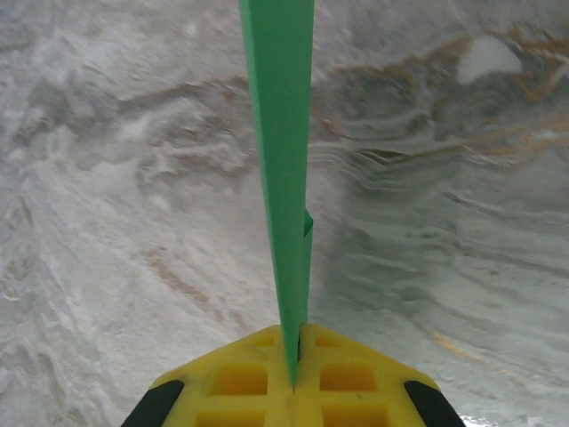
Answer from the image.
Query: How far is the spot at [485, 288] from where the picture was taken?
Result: 13.3cm
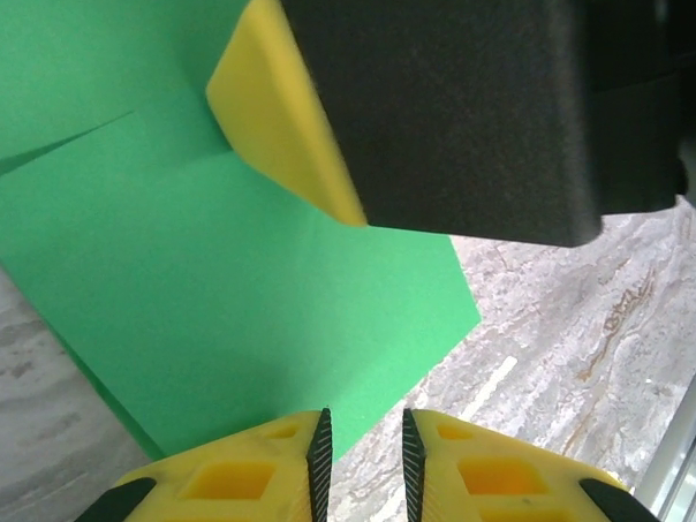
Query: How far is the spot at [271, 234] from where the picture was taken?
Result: 10.3cm
